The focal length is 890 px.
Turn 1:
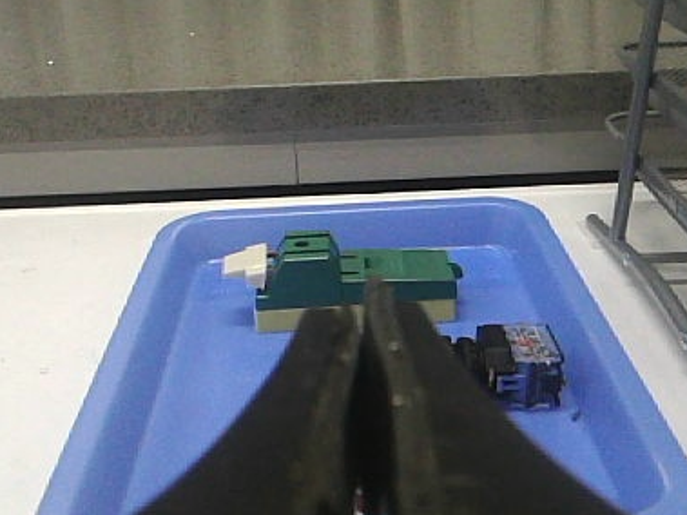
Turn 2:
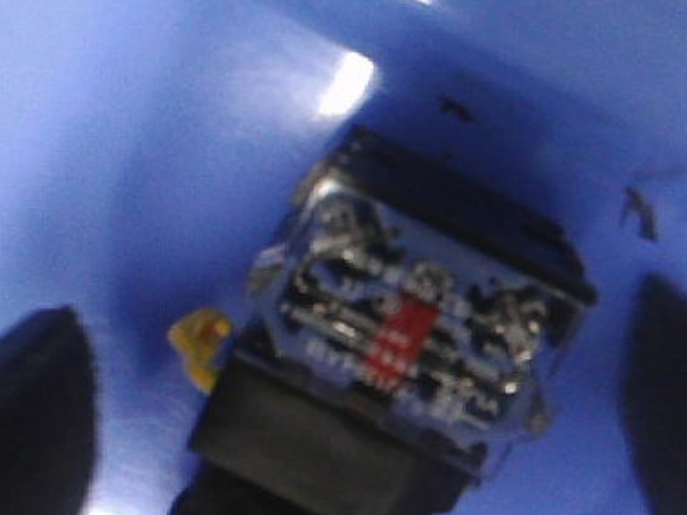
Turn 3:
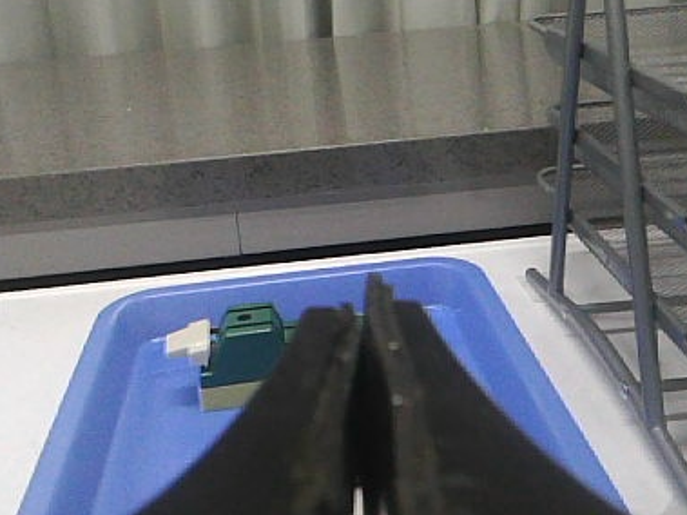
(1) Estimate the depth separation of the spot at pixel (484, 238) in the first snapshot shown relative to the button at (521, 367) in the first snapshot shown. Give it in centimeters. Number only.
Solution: 18.0
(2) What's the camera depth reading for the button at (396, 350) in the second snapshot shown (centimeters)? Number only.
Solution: 10.1
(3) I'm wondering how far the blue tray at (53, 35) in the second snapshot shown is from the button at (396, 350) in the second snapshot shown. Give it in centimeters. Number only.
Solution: 6.9
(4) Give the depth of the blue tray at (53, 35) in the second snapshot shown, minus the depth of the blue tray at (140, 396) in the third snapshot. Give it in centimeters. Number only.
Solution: -43.4
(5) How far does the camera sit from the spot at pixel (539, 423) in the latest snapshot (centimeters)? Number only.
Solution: 46.1
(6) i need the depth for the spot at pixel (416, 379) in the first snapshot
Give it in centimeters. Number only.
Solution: 9.6
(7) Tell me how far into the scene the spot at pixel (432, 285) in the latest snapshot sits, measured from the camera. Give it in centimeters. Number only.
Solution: 63.7
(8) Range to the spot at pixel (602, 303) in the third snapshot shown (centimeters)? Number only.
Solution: 59.6
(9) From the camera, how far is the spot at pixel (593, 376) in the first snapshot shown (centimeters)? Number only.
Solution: 45.1
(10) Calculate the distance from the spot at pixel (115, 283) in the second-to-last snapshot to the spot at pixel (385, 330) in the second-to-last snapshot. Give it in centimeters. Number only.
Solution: 5.5
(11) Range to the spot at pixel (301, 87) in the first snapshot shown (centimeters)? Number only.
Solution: 69.7
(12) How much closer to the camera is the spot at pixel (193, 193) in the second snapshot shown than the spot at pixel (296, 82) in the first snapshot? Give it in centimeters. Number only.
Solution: 57.2
